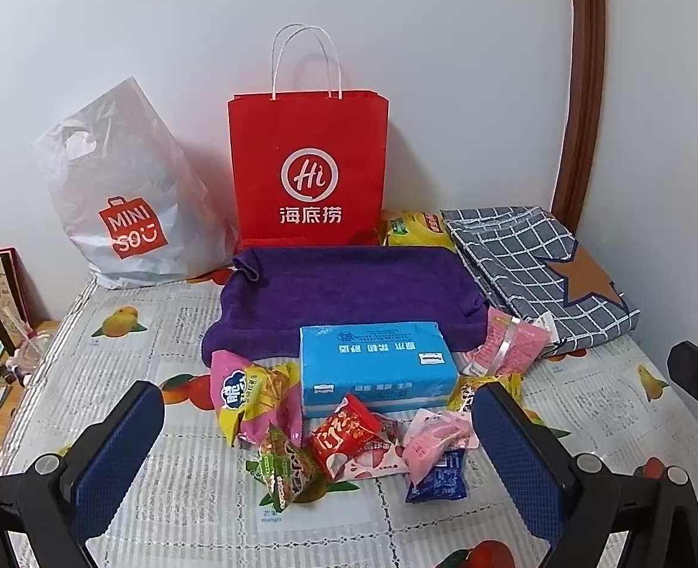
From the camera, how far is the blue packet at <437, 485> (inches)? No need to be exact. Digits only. 11
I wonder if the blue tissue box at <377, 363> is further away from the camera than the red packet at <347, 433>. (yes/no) yes
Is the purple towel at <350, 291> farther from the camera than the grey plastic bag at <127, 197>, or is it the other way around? purple towel
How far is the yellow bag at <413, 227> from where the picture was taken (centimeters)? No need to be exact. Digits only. 64
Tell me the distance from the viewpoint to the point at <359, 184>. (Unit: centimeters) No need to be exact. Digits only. 54
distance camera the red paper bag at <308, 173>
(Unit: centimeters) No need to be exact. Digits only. 53
